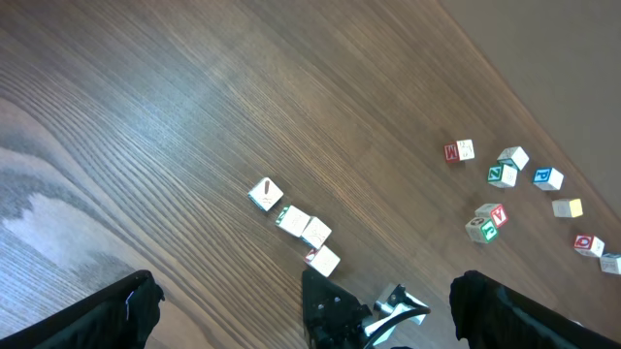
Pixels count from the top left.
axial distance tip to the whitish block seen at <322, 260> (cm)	24.0
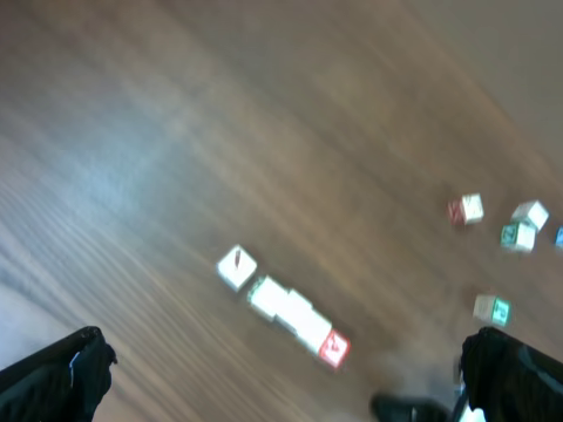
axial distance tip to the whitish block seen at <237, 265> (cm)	25.4
